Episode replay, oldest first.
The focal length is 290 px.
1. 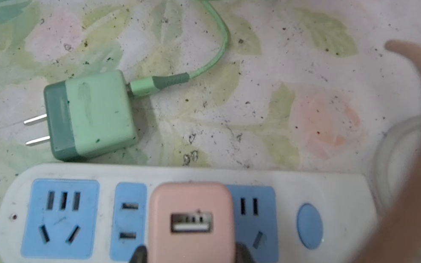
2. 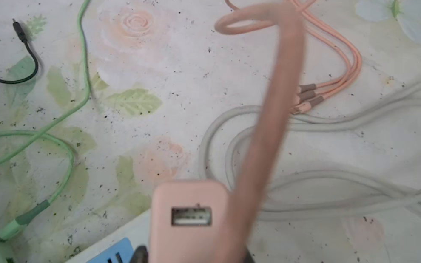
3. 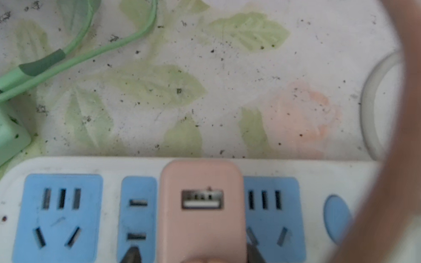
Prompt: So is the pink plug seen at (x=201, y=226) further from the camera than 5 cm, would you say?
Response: yes

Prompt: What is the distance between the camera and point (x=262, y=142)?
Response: approx. 17.3 cm

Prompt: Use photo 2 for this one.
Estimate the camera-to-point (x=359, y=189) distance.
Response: approx. 26.8 cm

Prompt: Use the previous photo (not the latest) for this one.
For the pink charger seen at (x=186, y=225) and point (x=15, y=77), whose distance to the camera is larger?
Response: point (x=15, y=77)

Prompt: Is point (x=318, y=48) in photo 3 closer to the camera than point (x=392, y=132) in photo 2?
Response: yes

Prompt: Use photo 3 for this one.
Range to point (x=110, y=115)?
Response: approx. 16.3 cm

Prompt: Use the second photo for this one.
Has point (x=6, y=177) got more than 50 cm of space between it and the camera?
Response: no

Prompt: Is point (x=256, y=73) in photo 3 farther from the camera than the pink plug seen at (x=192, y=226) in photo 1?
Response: yes

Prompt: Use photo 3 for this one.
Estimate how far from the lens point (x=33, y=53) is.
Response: approx. 16.4 cm

